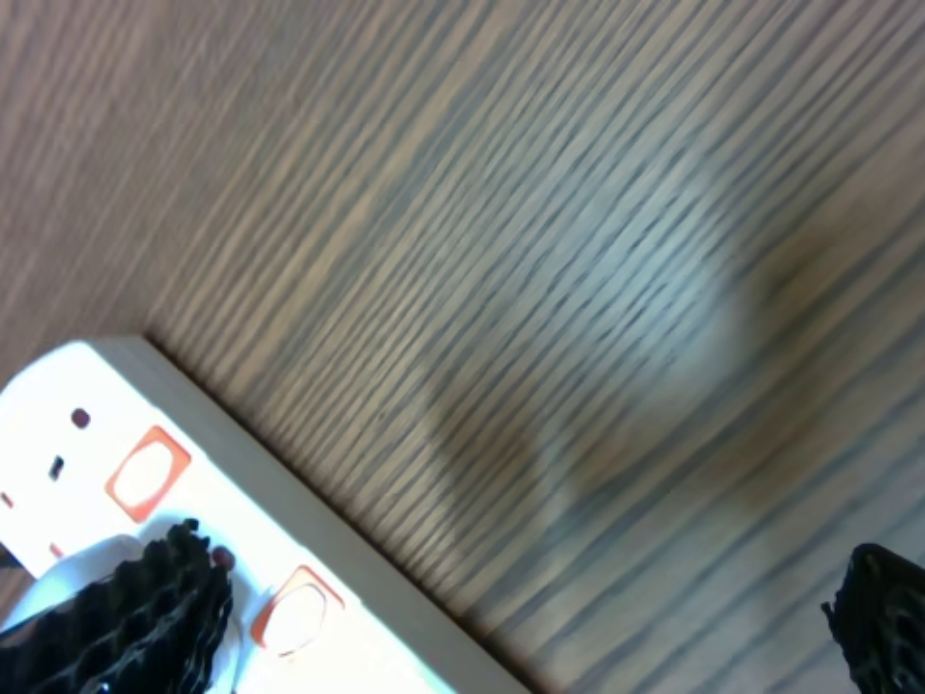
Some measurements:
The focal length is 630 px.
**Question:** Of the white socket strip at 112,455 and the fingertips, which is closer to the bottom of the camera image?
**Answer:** the fingertips

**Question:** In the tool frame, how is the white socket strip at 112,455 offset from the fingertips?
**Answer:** 11.2 cm left / 2.3 cm down / 6.3 cm forward

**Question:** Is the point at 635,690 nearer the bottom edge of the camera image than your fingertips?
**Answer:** yes

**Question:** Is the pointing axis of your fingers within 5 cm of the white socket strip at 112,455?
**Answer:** no

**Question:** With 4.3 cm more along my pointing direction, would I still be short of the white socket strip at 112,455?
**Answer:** yes

